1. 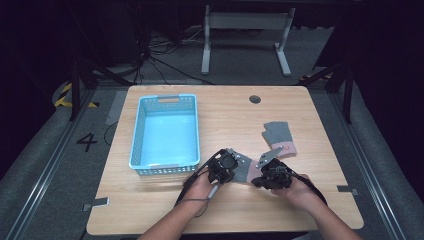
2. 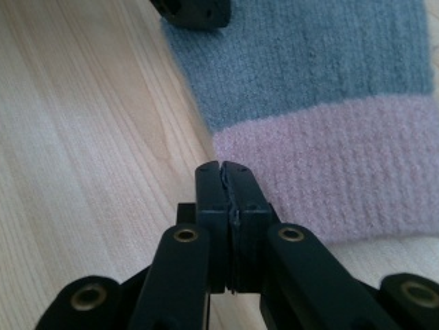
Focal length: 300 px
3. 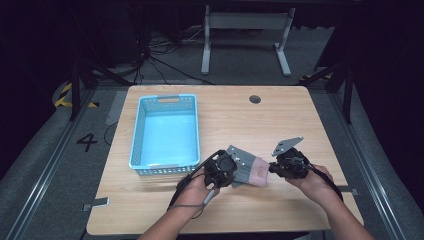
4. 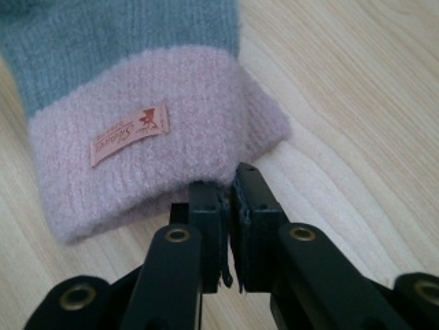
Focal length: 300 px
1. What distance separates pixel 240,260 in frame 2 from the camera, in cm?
Close to 7.6 centimeters.
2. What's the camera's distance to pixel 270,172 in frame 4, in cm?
It's roughly 17.0 centimeters from the lens.
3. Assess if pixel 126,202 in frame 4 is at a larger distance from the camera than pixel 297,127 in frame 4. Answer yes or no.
no
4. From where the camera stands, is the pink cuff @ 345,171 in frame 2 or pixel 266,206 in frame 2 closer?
Pixel 266,206 in frame 2, I think.
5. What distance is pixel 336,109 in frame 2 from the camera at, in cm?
It's 11.4 centimeters away.
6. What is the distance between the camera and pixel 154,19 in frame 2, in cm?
Roughly 13.9 centimeters.
